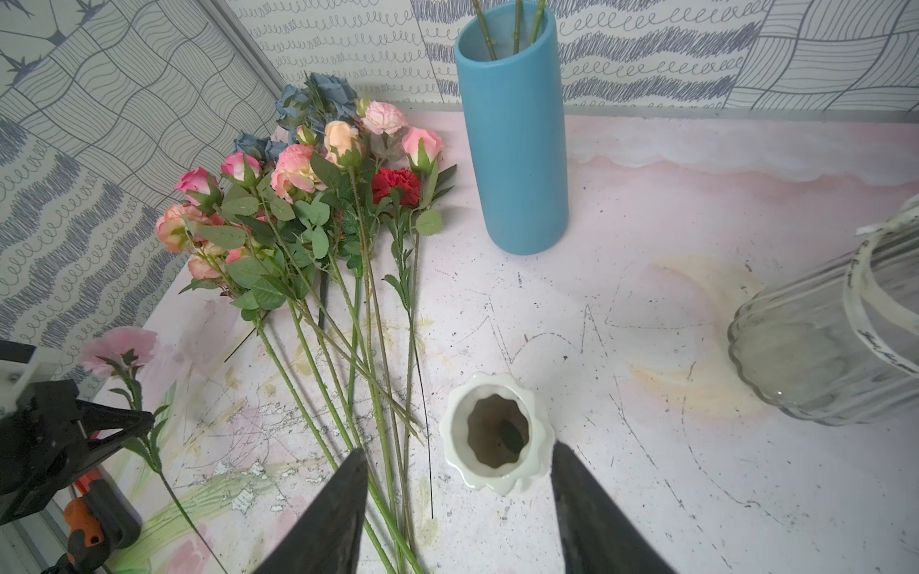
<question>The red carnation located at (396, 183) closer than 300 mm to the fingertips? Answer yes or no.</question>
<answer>no</answer>
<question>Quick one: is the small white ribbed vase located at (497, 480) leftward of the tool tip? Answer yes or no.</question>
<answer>no</answer>
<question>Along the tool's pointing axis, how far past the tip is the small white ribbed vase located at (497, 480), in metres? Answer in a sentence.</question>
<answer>In the gripper's forward direction, the gap from the tips to the small white ribbed vase located at (497, 480) measures 0.030 m.</answer>
